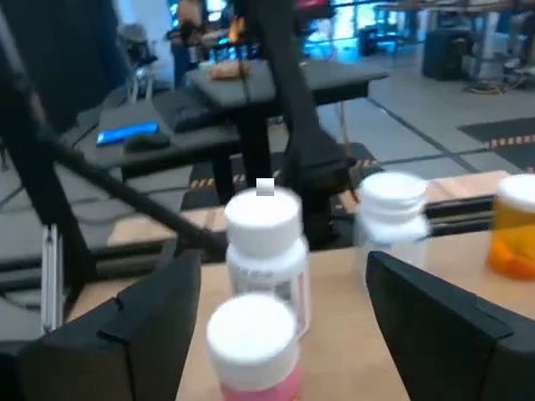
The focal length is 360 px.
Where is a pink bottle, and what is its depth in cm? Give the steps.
Location: (255, 341)
Opposite edges: (207, 346), (299, 346)
Apparent size = 299 - 207 = 92 px
Actual size ≈ 3.9 cm
Distance = focal length * actual size / apparent size = 360 * 3.9 / 92 = 15.3 cm
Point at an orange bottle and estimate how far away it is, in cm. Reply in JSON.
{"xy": [529, 227], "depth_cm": 23.7}
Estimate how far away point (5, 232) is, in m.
2.368
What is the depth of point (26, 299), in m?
0.530
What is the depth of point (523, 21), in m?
4.335
